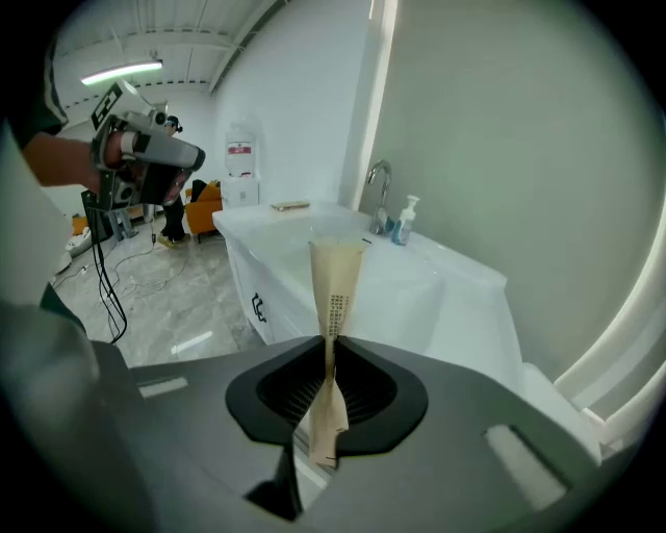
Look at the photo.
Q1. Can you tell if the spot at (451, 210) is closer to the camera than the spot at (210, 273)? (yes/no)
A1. yes

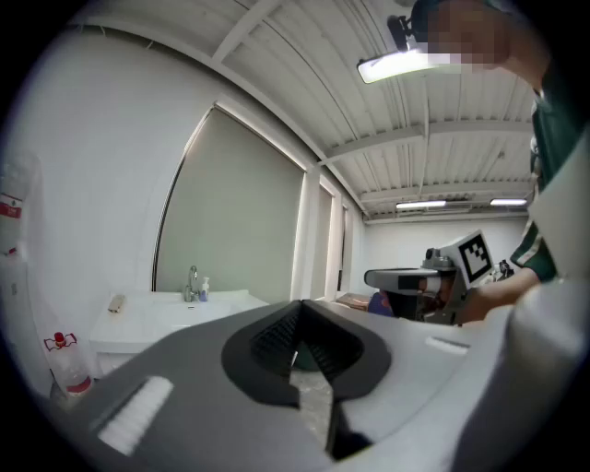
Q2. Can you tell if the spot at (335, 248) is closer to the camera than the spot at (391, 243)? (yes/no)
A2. yes

